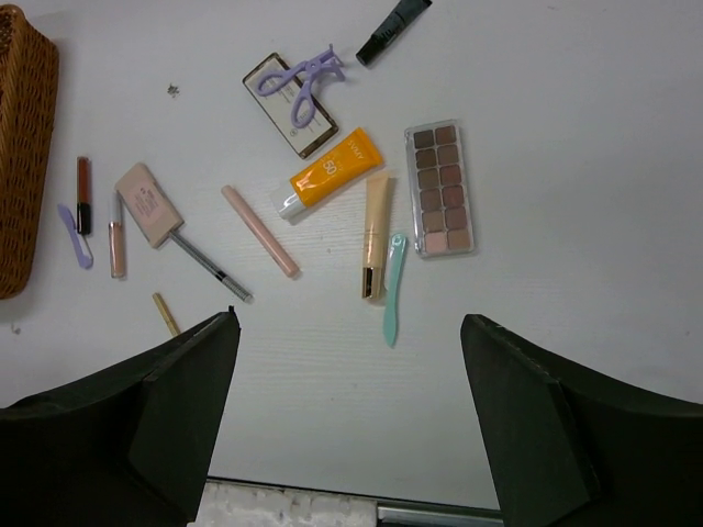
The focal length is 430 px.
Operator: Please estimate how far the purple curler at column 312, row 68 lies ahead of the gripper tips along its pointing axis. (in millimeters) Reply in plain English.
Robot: Estimated 371 mm.
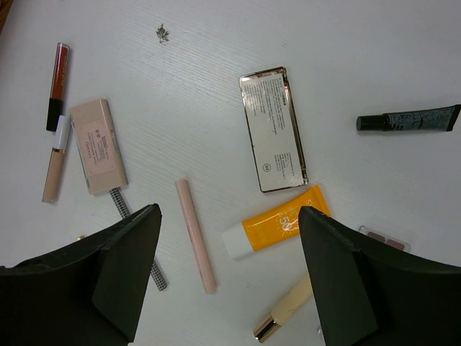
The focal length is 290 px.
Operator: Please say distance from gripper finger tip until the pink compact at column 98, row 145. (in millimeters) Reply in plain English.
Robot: It measures 233 mm.
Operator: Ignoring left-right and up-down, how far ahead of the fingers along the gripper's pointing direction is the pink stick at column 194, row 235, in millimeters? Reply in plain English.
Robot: Something like 70 mm.
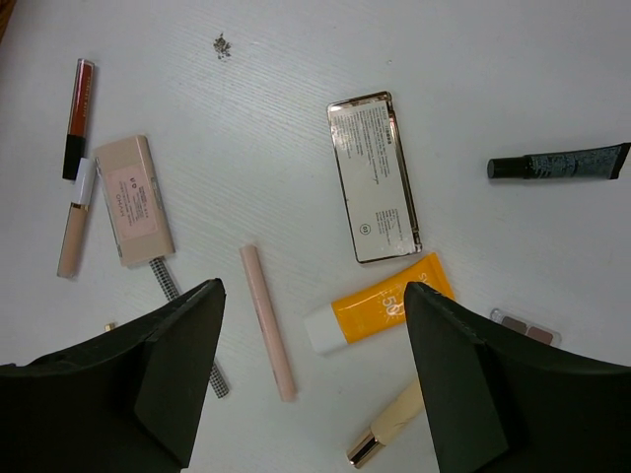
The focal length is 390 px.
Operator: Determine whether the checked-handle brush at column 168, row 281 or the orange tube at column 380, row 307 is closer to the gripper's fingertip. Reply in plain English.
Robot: The orange tube sits closer.
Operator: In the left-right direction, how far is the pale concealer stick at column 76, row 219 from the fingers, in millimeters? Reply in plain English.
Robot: 202 mm left, approximately.
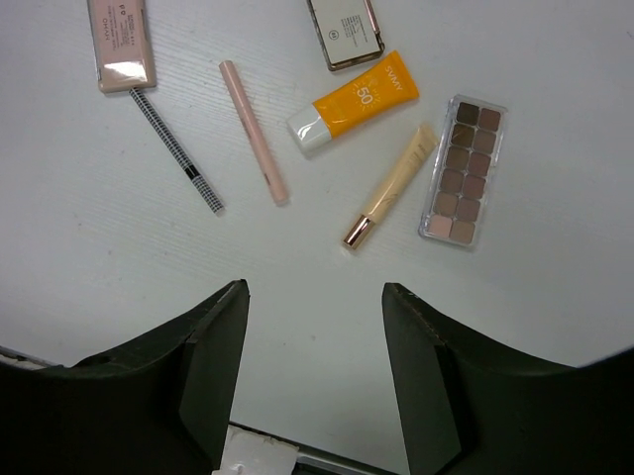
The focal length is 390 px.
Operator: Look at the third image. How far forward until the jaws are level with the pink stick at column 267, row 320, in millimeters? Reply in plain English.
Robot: 71 mm more.
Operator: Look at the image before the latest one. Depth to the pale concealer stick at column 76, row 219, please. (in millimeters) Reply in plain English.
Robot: Estimated at 328 mm.
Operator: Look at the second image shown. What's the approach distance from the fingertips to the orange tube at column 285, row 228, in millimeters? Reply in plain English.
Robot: Close to 67 mm.
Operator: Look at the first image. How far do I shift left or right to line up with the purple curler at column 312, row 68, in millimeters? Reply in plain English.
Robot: Approximately 40 mm left.
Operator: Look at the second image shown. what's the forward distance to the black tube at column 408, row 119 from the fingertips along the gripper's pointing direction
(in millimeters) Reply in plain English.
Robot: 142 mm or so.
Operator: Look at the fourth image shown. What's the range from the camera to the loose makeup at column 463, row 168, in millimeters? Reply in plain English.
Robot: I'd say 343 mm.
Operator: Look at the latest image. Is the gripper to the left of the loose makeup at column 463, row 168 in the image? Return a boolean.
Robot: true
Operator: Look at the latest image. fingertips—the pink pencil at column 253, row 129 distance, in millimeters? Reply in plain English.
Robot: My estimate: 221 mm.
